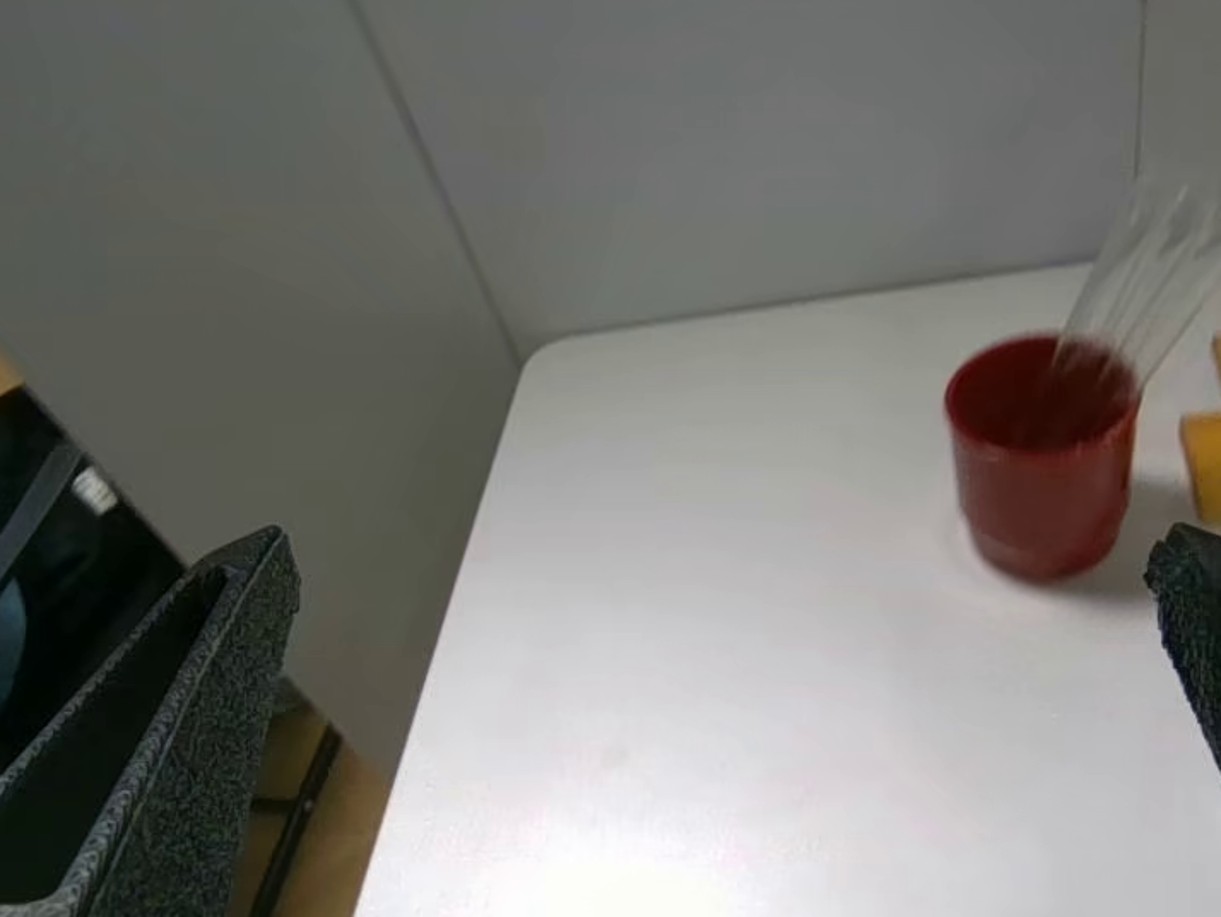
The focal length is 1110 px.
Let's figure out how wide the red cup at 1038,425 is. 72 millimeters
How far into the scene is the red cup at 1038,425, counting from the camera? 518 millimeters
